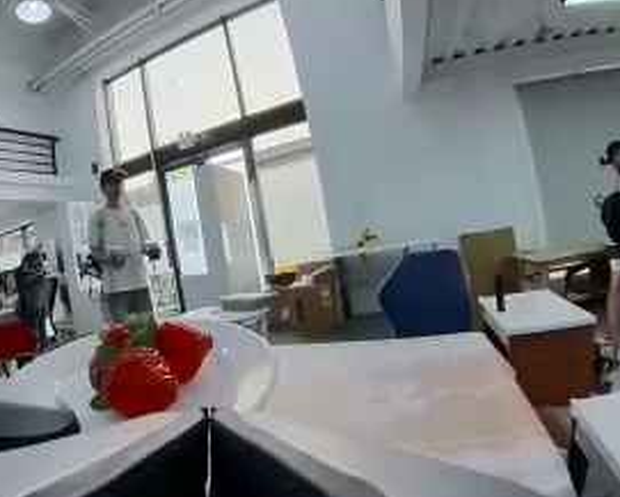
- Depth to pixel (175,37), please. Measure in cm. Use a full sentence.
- Along the camera's viewing axis, pixel (175,37) is 475 cm out.
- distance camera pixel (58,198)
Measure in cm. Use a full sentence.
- Relative to the camera, pixel (58,198) sits at a depth of 498 cm.
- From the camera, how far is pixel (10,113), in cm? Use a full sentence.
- Looking through the camera, pixel (10,113) is about 421 cm away.
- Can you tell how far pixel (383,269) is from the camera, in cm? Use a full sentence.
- Pixel (383,269) lies at roughly 405 cm from the camera.
